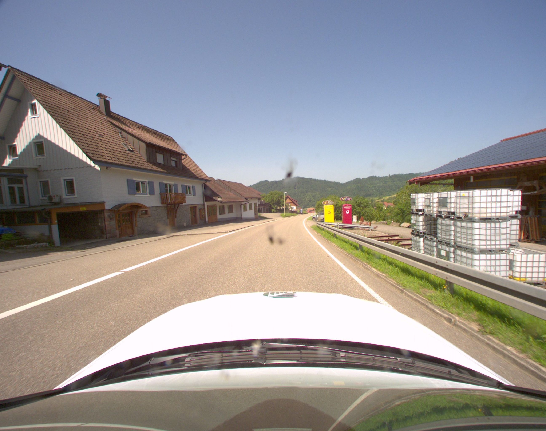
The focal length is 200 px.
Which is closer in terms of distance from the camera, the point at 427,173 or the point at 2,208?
the point at 2,208

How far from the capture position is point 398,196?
44.0 meters

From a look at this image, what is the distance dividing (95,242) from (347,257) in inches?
643

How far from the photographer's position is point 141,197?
17.9m

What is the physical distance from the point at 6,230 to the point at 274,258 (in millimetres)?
14699

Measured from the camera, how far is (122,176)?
16.2m

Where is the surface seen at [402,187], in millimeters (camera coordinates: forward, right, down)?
(42564, 26145, -5515)

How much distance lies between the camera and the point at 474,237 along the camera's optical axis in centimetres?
748

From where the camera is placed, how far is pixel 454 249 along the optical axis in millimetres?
8595

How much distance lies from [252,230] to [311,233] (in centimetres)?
598

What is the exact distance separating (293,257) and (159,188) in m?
18.1

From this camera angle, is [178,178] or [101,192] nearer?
[101,192]

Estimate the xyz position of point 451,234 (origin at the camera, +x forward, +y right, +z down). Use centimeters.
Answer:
(862, 737, 85)

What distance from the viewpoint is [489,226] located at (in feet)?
24.4

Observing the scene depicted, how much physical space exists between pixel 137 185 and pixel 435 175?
2893cm

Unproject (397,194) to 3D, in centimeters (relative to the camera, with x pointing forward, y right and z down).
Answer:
(4504, 2651, -426)

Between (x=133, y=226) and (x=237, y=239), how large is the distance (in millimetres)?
10690

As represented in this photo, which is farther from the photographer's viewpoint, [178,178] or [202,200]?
[202,200]

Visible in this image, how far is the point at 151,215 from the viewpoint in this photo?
1896 centimetres

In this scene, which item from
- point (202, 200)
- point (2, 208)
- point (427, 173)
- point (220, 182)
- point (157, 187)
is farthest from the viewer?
point (220, 182)

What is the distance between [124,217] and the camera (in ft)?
54.4

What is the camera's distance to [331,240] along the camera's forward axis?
407 inches

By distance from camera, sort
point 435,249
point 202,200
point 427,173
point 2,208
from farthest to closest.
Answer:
point 202,200 → point 427,173 → point 2,208 → point 435,249
